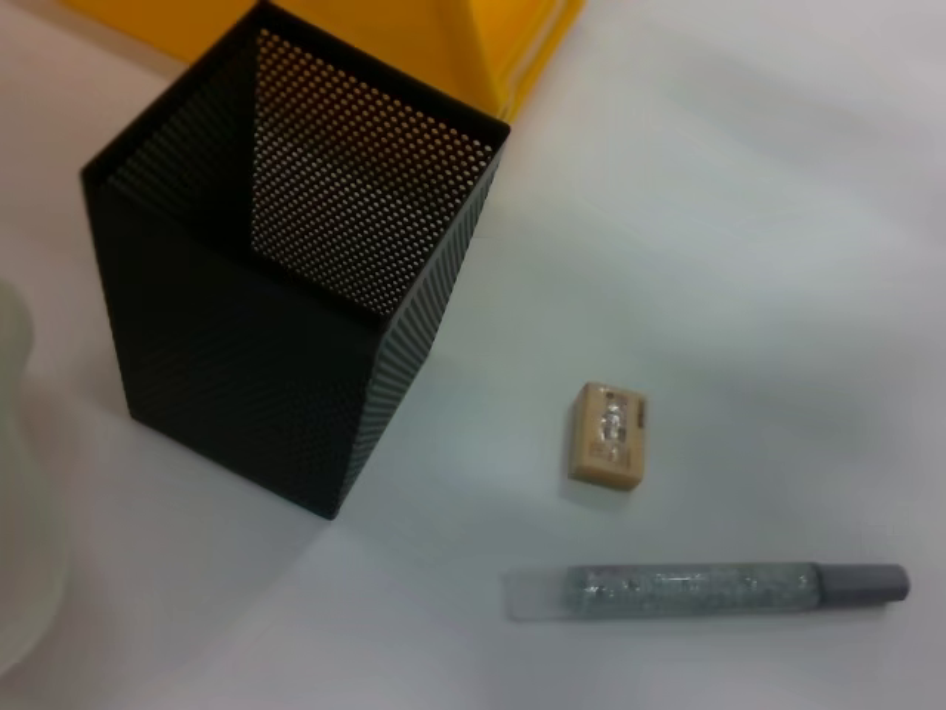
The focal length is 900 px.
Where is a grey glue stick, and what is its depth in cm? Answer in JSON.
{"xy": [702, 590], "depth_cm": 28.0}
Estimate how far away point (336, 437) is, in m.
0.232
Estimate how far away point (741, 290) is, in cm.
35.9
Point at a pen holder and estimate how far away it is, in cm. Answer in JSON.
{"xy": [283, 296], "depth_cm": 19.4}
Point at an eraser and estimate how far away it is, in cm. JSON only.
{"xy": [609, 435], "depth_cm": 29.6}
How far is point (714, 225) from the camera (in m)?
0.374
